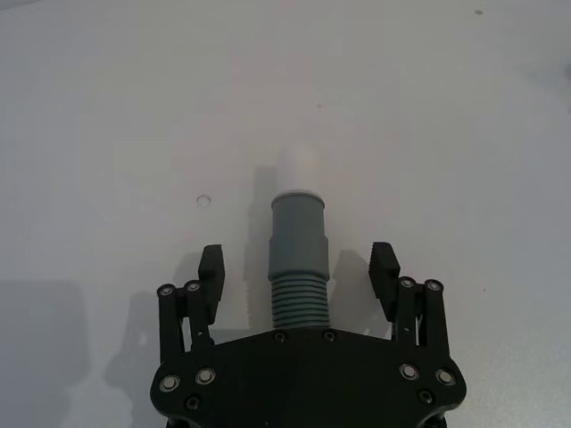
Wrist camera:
point (184,138) z-depth (meters) ... 0.210
nearer of point (337,392) and point (286,138) ... point (337,392)
distance from point (184,138) to point (337,392) (meters) ... 0.167
distance between point (325,201) and point (326,194) (meters) ... 0.004
direct distance point (286,138)–point (179,399) (meters) ... 0.153
depth to point (325,201) (meters) ... 0.189
nearer to lens (point (326,194) / point (429,310)) ... point (429,310)
point (179,399) depth (meters) ... 0.092
